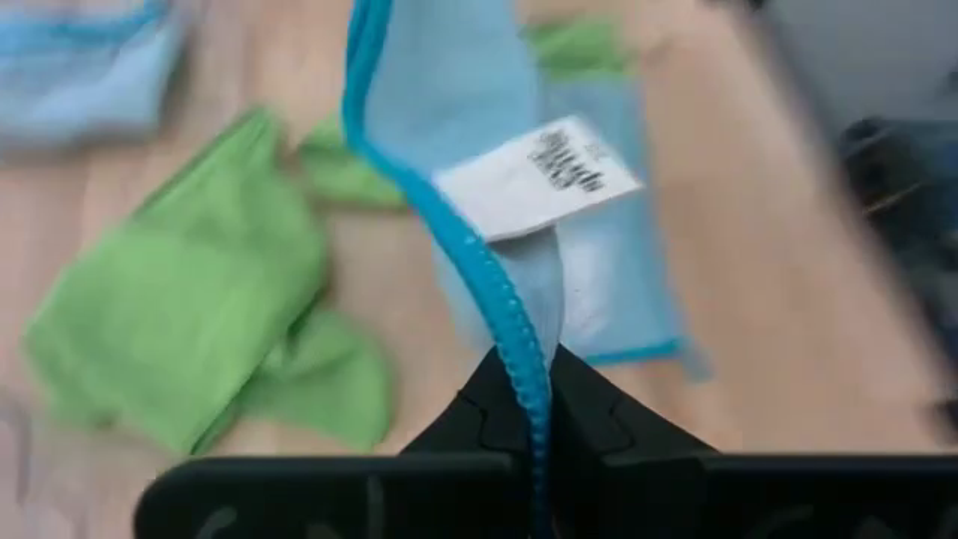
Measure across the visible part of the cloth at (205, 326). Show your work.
True span ~ 18.4 cm
Endpoints: (49, 398), (326, 272)
Span in pixels = sqrt((326 - 49)**2 + (398 - 272)**2) = 304 px
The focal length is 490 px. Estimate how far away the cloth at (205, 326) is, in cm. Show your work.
Distance = focal length * true span / span in pixels = 490 * 18.4 / 304 = 29.7 cm
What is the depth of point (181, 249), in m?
0.303
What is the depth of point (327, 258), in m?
0.327
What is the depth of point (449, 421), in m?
0.067
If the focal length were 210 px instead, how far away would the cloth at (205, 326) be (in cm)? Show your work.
Distance = focal length * true span / span in pixels = 210 * 18.4 / 304 = 12.7 cm
